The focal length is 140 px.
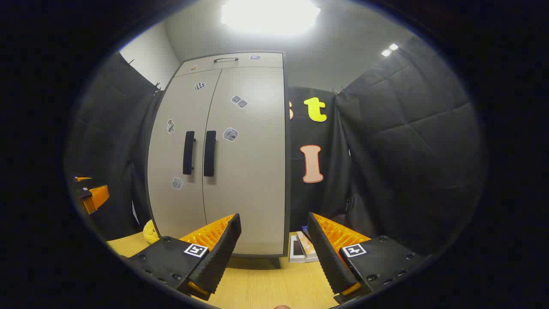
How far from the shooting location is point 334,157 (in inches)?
41.75

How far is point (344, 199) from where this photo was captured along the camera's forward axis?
0.957m

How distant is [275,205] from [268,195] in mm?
42

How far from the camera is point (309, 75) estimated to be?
1.257 m

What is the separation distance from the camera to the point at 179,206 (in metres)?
0.353

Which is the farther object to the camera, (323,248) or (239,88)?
(239,88)

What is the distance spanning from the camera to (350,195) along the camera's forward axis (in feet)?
3.111

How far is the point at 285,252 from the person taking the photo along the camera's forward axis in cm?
36.6

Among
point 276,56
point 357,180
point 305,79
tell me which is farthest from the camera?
point 305,79

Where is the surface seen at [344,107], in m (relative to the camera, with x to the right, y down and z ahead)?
(0.602, -0.497, 1.035)

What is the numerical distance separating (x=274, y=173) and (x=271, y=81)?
0.368 m

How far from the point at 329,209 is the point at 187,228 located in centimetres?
99.3

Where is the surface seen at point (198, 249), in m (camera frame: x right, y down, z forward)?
(-0.050, 0.068, 0.061)

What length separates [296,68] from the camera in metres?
1.260

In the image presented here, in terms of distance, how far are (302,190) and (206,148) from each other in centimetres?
82.5

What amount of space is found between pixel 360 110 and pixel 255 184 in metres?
0.949

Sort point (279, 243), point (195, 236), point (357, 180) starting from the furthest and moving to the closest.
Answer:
1. point (357, 180)
2. point (279, 243)
3. point (195, 236)

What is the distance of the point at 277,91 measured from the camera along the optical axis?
0.431 meters

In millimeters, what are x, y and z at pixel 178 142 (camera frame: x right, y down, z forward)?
(-320, -57, 372)

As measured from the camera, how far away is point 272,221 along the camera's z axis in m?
0.375

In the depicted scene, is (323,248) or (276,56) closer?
(323,248)

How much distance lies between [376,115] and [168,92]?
113.5 centimetres
